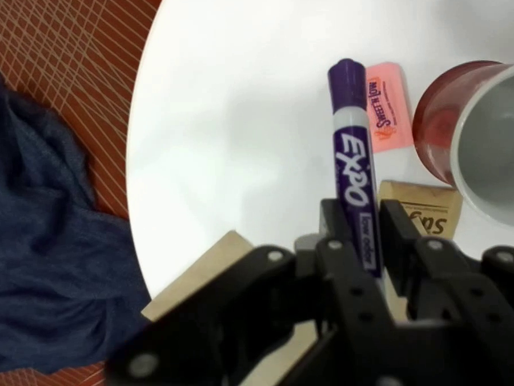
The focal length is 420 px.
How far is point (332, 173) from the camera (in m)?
0.316
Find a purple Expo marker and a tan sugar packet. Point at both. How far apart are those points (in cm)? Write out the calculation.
Purple Expo marker: at (353, 163), depth ≈ 16.5 cm
Tan sugar packet: at (426, 203), depth ≈ 31.6 cm
Offset across the image ≈ 8.3 cm
Depth offset = 31.6 − 16.5 = 15.1 cm
Straight-line distance = √(offset across the image² + depth offset²) = √(8.3² + 15.1²) = 17.2 cm
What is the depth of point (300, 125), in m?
0.308
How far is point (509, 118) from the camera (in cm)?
28.9
